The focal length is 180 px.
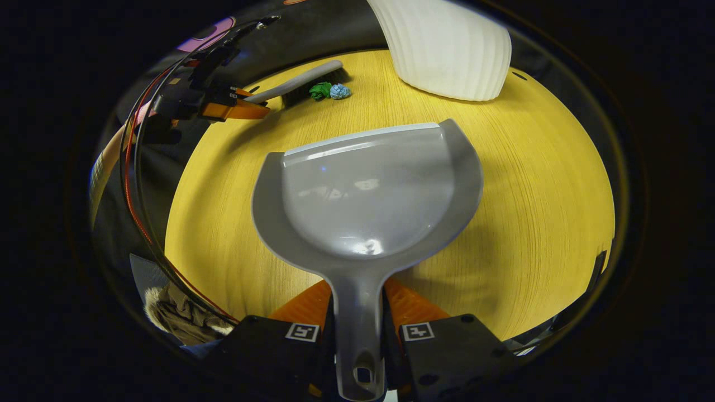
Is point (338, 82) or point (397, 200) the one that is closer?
point (397, 200)

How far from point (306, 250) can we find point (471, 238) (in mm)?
143

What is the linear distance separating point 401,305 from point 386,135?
0.566ft

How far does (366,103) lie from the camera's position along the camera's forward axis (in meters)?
0.218

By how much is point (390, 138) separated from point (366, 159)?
0.037 meters

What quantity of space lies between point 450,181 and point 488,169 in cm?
4.9

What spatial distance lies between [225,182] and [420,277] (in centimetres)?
31.3

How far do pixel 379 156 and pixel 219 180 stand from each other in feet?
0.919

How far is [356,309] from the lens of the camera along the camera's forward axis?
95mm

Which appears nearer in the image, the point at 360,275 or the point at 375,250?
the point at 360,275

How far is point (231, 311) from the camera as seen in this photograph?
15.7cm

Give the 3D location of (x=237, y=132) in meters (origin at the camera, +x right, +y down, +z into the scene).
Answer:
(-0.263, -0.182, 0.292)

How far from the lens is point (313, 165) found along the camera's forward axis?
7.48 inches

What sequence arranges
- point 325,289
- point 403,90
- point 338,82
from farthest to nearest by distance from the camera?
point 338,82 → point 403,90 → point 325,289

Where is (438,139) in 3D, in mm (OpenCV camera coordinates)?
(84, -78, 162)

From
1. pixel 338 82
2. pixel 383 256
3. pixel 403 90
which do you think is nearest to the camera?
pixel 383 256

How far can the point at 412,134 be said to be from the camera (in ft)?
0.549

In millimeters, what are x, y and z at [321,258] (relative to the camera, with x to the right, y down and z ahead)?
(-31, 50, 141)

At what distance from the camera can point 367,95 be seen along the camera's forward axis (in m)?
0.225

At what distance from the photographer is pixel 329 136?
8.24 inches

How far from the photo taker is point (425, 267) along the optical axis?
0.131m

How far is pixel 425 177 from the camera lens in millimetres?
158
